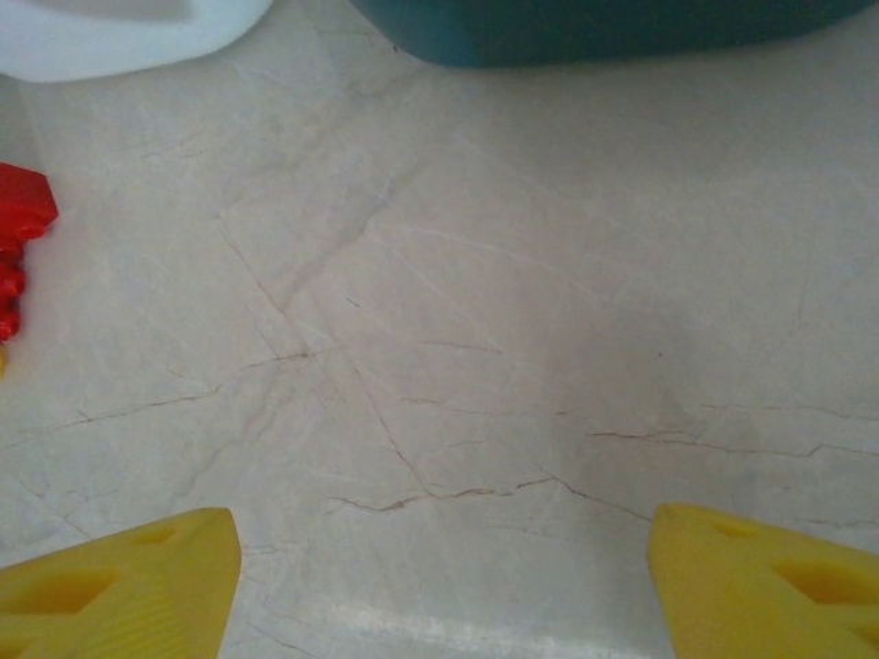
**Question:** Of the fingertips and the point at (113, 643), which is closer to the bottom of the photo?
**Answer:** the point at (113, 643)

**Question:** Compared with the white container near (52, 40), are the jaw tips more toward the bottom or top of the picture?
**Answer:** bottom

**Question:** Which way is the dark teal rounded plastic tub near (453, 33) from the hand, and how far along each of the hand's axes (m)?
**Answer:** right: 0.003 m, then up: 0.080 m, then forward: 0.078 m

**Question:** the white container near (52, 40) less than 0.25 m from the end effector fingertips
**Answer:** yes

